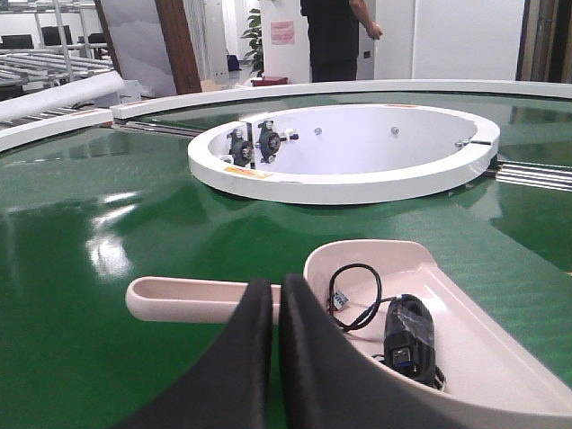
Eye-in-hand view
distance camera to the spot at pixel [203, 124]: 1.27 m.
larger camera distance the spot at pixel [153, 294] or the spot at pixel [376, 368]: The spot at pixel [153, 294].
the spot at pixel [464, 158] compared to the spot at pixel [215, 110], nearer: The spot at pixel [464, 158].
